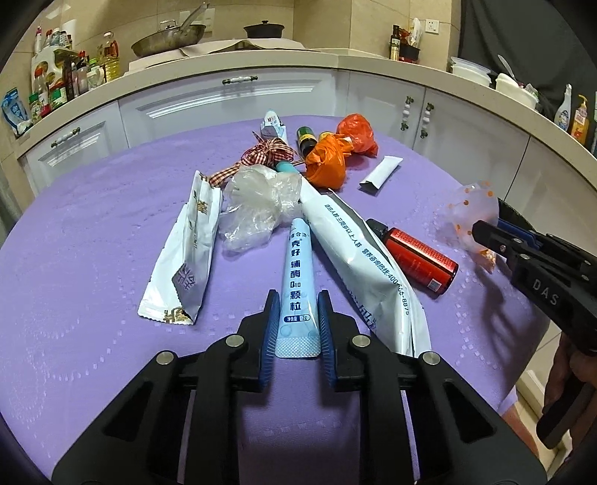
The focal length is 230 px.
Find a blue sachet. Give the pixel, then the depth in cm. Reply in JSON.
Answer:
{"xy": [299, 283], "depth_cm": 12.6}

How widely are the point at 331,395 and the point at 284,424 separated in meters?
0.026

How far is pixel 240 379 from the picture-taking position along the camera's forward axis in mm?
63

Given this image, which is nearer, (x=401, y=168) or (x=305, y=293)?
(x=305, y=293)

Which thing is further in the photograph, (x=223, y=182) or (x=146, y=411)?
(x=223, y=182)

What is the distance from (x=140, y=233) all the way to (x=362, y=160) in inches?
10.01

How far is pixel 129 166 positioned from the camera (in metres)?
0.275

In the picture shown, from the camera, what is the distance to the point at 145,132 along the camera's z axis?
53.8 centimetres

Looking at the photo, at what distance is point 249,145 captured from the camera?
0.984 feet

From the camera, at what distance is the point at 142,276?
13.3cm

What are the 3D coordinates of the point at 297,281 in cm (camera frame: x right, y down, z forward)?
(-0.2, 2.2, 12.7)

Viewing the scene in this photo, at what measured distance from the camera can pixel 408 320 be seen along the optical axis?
0.090 m

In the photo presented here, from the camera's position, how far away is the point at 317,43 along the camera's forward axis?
86.2cm

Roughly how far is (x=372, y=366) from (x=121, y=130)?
0.794 metres

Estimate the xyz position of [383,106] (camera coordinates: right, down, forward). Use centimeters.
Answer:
(28.6, -46.8, 66.4)

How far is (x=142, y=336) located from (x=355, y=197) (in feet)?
0.664

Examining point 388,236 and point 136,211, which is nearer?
point 388,236

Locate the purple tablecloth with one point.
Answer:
(86,261)

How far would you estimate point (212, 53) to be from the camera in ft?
1.586
